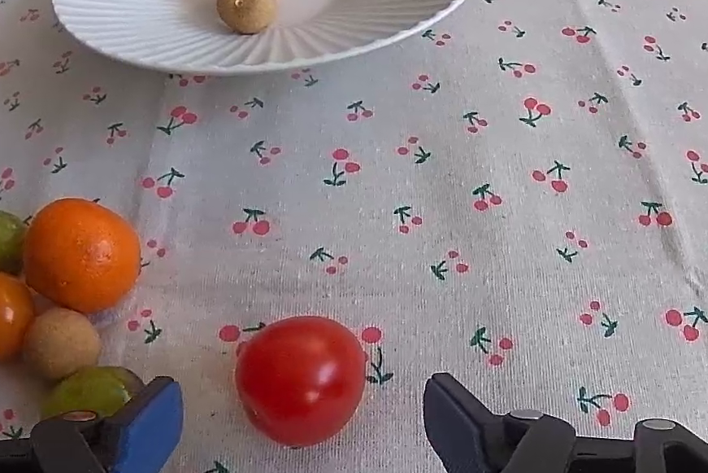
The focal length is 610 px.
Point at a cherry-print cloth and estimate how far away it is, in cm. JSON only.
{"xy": [640, 183], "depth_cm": 21.7}
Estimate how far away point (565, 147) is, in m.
0.232
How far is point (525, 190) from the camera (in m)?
0.221
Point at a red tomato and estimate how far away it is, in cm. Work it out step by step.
Location: (302, 367)
Opposite edges: (245, 408), (363, 349)
Span in pixels = √((363 − 245)² + (408 − 349)²) = 132 px
True span ≈ 3.7 cm
Depth = focal length × true span ÷ span in pixels = 610 × 3.7 ÷ 132 = 17.1 cm
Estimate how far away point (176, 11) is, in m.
0.283
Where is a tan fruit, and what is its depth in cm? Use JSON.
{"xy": [248, 6], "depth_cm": 25.8}
